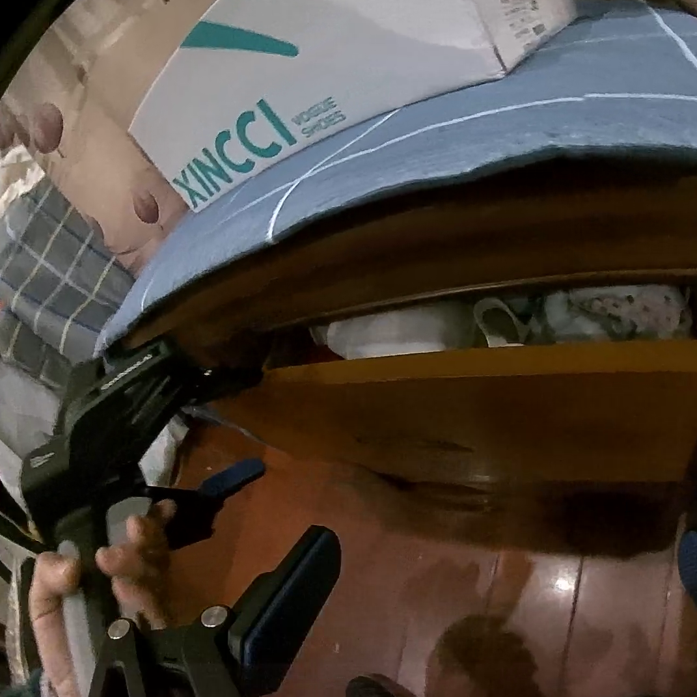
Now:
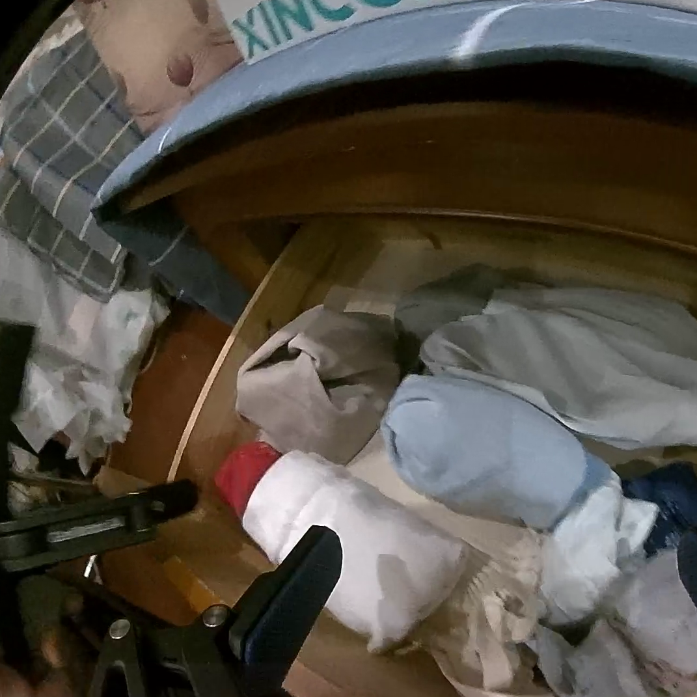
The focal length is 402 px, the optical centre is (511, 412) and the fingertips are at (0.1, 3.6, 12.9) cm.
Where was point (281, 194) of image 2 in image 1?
[246, 315]
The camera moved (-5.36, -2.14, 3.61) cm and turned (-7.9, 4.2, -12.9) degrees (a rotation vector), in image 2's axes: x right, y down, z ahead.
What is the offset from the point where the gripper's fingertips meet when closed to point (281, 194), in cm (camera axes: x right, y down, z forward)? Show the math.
Same point in image 1: (246, 315)
Lens distortion: too large to triangulate
Depth by eye ≈ 16.5 cm
Right of the camera ≈ -12.2 cm
Down from the camera ≈ -11.6 cm
From the fingertips = (right, down, depth) - fingertips = (-12.2, -11.6, 16.5) - (0.1, 3.6, 12.9) = (-12.3, -15.2, 3.6) cm
Would the fingertips close on that exact spot? no
